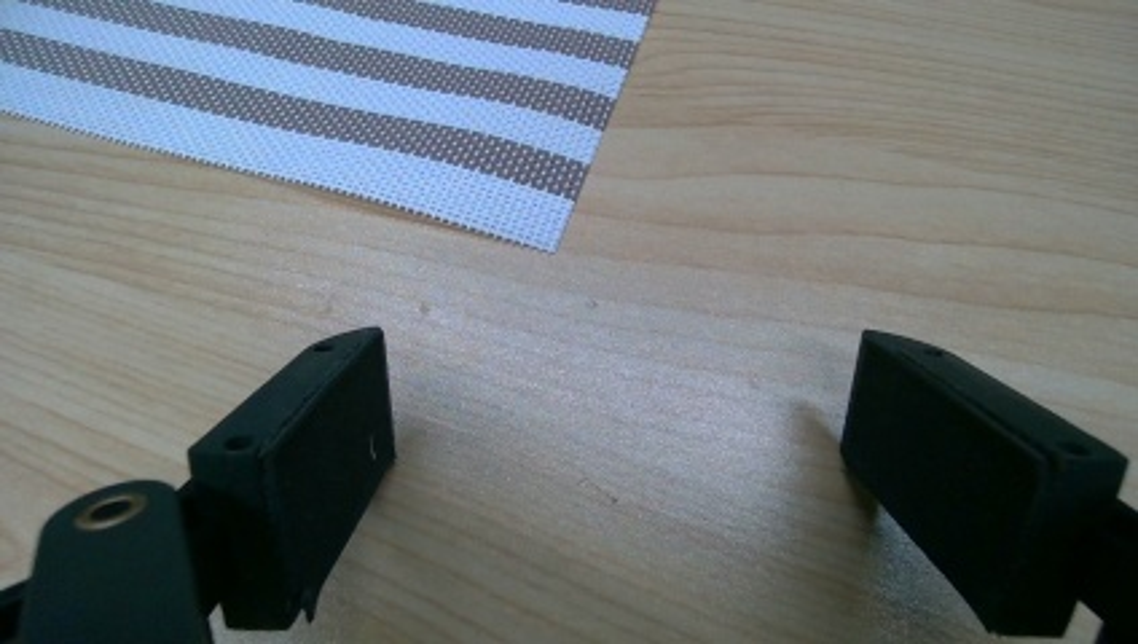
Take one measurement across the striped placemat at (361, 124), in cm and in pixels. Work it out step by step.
True size ≈ 13.2 cm
Endpoints: (57, 124), (605, 124)
Size in pixels = 605 − 57 = 548 px
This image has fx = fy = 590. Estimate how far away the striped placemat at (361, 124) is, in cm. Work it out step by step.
Depth = focal length × true size ÷ size in pixels = 590 × 13.2 ÷ 548 = 14.2 cm
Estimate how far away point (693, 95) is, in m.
0.146
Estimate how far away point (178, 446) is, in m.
0.102
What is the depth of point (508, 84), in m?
0.147
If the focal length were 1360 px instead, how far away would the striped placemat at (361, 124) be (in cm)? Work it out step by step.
Depth = focal length × true size ÷ size in pixels = 1360 × 13.2 ÷ 548 = 32.8 cm
